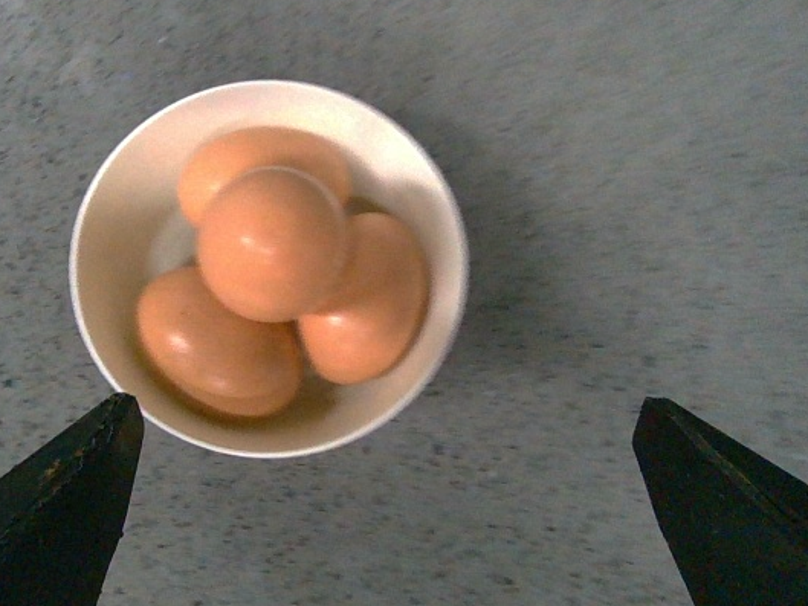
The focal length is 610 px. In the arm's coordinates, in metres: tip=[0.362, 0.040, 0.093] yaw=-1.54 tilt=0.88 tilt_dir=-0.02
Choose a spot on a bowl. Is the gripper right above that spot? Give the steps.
Bowl: pixel (133, 235)
Going straight down, the gripper lands at: (339, 450)
Gap right in the image ≈ -0.068 m
Gap up in the image ≈ 0.070 m
Image right, in the arm's axes = (cos(yaw), sin(yaw)) = (cos(-1.54), sin(-1.54)) = (0.031, -1.000)
Image up, in the arm's axes = (-sin(yaw), cos(yaw)) = (1.000, 0.031)
Move = gap right × image right + gap up × image up = -0.068 × (0.031, -1.000) + 0.070 × (1.000, 0.031) = (0.068, 0.070) m
Goal = tip + move = (0.362, 0.040) + (0.068, 0.070) = (0.430, 0.110) m
Length of the move = √(0.068² + 0.070²) = 0.098 m
Lined up (within 0.02 m)? 0.098 ≥ 0.02, so no
